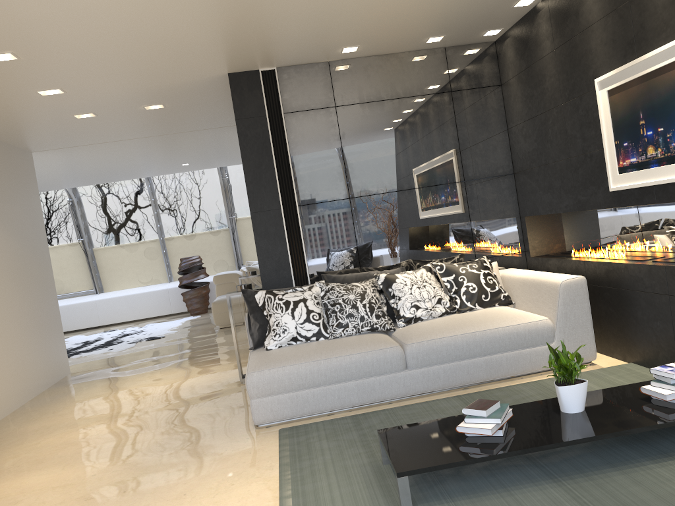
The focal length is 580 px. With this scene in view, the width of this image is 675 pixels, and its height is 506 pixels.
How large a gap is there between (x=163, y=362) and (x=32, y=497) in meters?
3.88

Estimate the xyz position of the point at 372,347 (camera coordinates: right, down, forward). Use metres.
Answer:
(0.26, 0.69, 4.26)

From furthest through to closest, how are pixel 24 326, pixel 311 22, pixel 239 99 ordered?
pixel 24 326 > pixel 239 99 > pixel 311 22

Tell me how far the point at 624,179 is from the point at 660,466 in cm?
206

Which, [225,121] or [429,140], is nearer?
[429,140]

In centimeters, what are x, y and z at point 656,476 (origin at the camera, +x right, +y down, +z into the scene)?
(142, 99, 260)

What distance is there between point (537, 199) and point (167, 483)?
3.89 m

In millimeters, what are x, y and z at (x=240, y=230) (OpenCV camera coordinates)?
(-2177, -513, 13179)

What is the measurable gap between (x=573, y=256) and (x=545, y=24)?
1.96 m

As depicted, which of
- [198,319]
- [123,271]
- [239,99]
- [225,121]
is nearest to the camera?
[239,99]

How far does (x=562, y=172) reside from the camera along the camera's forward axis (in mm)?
4849

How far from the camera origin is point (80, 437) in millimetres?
4640

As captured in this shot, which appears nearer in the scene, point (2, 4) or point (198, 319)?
point (2, 4)

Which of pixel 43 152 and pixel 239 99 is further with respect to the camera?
pixel 43 152

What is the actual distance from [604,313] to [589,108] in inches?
62.0

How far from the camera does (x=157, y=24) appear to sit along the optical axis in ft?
13.2

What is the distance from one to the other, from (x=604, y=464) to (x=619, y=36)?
273 cm

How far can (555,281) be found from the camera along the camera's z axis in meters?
4.47

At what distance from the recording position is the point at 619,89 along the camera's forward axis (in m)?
3.93

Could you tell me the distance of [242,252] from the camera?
1335cm

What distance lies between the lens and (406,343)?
4286 millimetres

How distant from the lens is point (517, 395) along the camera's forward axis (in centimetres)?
397

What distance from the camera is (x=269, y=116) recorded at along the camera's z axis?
548 cm
